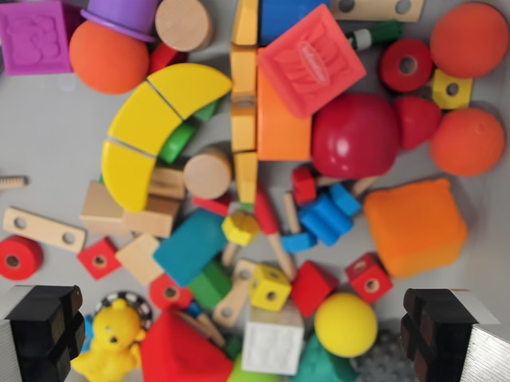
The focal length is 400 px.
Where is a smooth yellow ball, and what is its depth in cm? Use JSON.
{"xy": [345, 323], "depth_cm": 39.7}
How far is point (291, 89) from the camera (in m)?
0.281
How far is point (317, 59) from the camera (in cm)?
27.5
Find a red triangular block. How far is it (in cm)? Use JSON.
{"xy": [178, 350], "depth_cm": 39.8}
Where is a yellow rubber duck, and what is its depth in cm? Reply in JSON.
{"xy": [111, 343], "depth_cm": 42.8}
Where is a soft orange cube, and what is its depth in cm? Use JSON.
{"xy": [414, 225], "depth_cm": 37.9}
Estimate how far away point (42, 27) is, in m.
0.323
